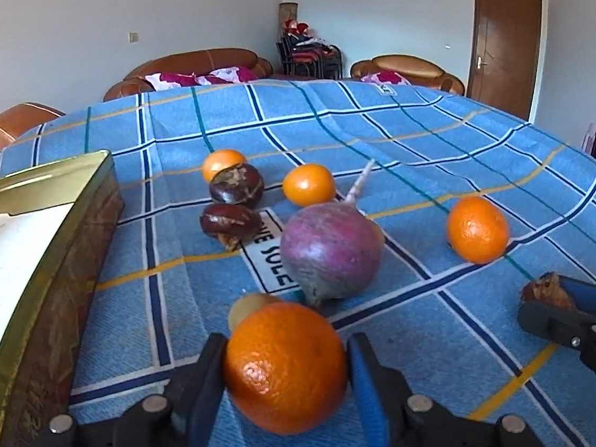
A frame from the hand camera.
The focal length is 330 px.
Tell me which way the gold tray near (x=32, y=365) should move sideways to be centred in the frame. right
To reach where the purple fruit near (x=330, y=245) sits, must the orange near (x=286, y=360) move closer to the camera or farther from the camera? farther
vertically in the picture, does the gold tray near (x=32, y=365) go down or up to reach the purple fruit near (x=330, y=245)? up
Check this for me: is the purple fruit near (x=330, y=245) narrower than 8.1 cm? yes
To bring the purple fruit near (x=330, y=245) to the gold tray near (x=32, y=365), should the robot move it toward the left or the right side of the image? left
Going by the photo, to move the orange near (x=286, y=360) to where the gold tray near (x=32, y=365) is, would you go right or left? left
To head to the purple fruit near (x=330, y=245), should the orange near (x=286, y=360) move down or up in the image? up
